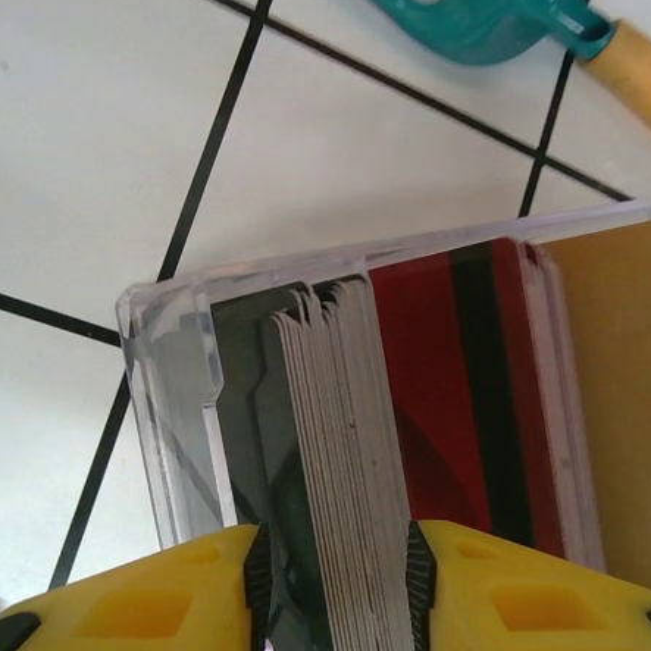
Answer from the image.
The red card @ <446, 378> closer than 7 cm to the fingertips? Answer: Yes.
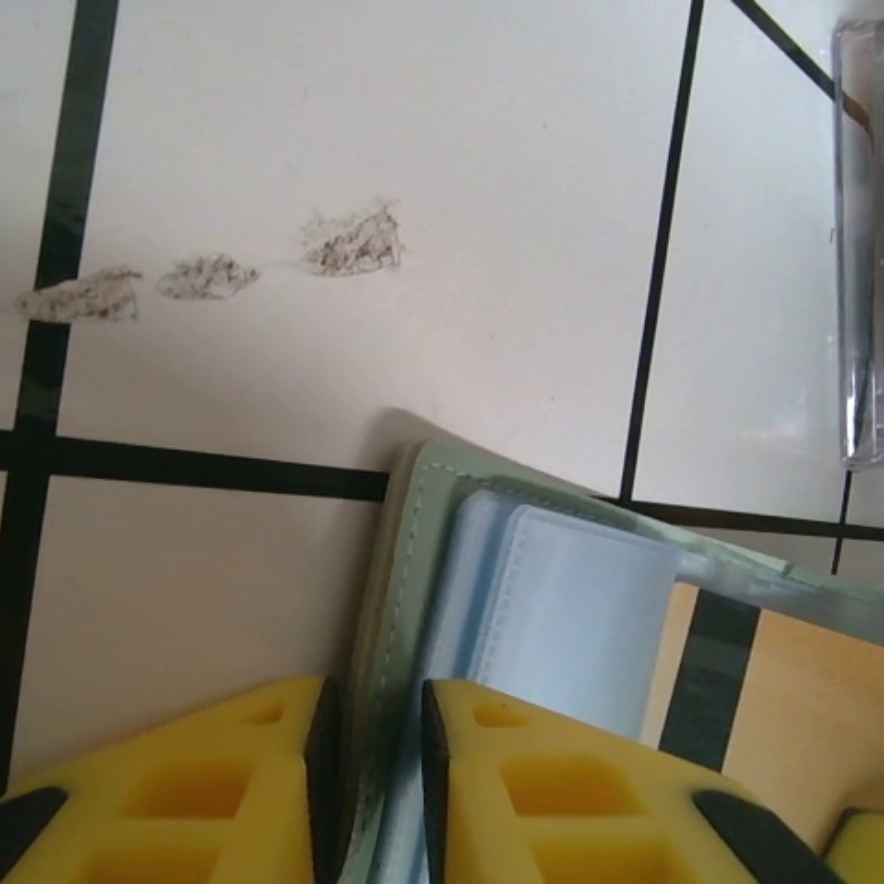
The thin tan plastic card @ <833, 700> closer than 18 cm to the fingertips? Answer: Yes.
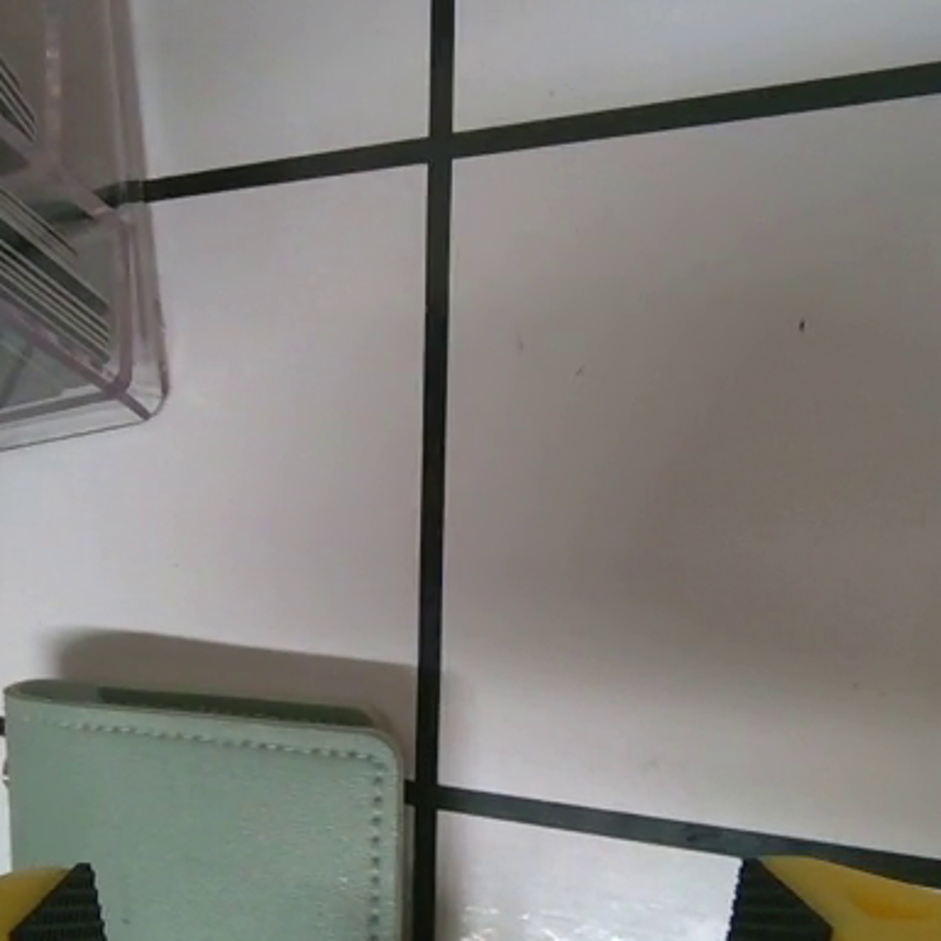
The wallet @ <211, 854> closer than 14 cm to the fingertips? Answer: Yes.
